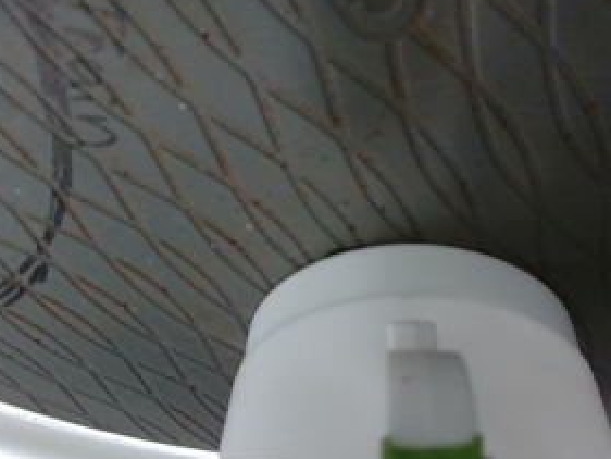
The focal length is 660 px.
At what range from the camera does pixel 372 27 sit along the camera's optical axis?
0.084 metres

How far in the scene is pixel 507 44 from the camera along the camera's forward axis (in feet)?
0.278

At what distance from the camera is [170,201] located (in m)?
0.109

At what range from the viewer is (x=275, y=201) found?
107 millimetres

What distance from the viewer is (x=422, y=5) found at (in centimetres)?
8.1

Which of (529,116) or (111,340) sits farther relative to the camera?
(111,340)

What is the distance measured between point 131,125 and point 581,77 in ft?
0.205

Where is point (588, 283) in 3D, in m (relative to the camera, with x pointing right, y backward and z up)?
(0.049, -0.116, -0.010)

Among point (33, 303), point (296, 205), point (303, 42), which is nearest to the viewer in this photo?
point (303, 42)

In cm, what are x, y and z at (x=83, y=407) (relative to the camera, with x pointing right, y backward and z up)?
(-5.2, -15.8, -4.2)

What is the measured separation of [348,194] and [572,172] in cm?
3.3

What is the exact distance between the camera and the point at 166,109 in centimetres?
9.5

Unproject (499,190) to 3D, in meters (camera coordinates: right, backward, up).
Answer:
(0.030, -0.102, 0.006)

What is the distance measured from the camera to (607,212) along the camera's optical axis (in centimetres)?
10.4

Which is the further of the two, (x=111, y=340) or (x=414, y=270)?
(x=111, y=340)

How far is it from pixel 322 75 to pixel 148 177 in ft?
0.110

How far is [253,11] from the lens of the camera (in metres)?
0.083

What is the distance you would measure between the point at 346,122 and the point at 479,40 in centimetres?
2.1

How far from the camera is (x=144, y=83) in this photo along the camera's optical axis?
0.092 metres

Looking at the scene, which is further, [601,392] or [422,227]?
[601,392]

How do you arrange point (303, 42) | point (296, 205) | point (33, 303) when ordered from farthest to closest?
point (33, 303), point (296, 205), point (303, 42)

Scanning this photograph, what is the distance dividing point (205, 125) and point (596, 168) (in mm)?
58
